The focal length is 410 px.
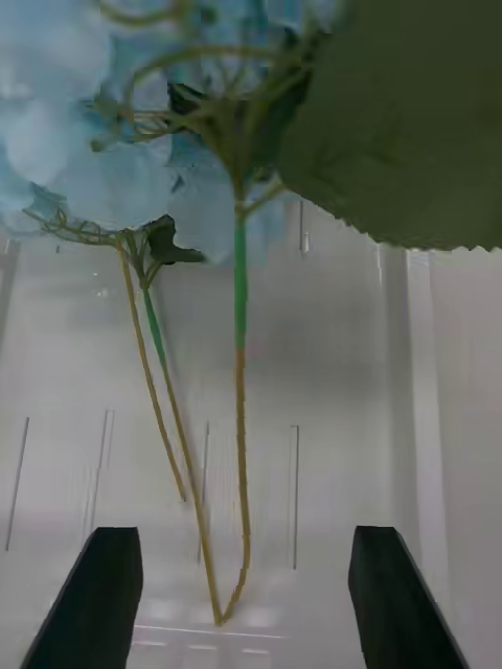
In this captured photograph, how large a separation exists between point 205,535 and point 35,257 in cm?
20.2

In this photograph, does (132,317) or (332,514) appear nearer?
(332,514)

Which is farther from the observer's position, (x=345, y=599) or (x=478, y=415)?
(x=478, y=415)

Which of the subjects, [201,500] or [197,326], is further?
[197,326]

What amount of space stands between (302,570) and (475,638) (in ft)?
0.32

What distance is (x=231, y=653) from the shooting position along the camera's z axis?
19.6 centimetres

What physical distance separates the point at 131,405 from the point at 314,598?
0.14 meters

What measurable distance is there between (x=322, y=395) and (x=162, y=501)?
107 mm

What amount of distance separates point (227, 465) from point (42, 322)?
0.472 feet

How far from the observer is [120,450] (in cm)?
23.3

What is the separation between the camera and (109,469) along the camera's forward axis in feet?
0.76

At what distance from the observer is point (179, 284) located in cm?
25.6

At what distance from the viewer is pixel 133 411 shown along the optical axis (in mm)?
238

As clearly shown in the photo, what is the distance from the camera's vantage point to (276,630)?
8.10 inches

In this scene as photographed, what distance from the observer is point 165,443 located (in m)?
0.23

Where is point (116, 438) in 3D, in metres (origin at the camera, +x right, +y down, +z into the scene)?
(-0.076, 0.060, 0.235)

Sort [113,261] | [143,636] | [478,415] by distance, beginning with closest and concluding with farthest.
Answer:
1. [143,636]
2. [478,415]
3. [113,261]

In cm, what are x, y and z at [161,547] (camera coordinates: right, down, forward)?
(-4.7, 11.5, 22.0)

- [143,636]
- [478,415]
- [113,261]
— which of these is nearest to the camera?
[143,636]

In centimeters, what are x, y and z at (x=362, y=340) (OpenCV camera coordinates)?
(6.7, 0.3, 24.2)

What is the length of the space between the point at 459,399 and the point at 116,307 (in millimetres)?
214

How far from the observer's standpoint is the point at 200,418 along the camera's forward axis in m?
0.24

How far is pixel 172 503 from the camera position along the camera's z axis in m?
0.23
